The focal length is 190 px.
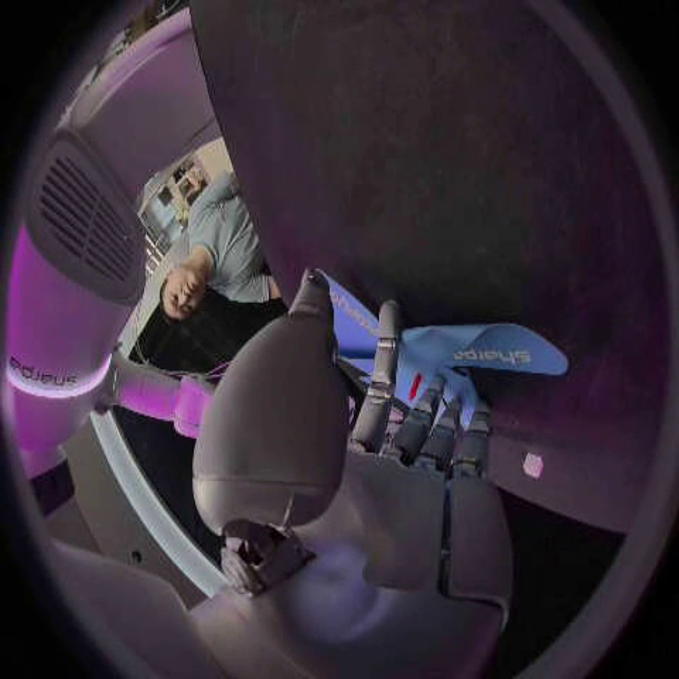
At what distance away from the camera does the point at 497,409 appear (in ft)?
0.451

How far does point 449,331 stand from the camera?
114 millimetres

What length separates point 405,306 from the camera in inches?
5.92

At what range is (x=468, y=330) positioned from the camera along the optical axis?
99 mm
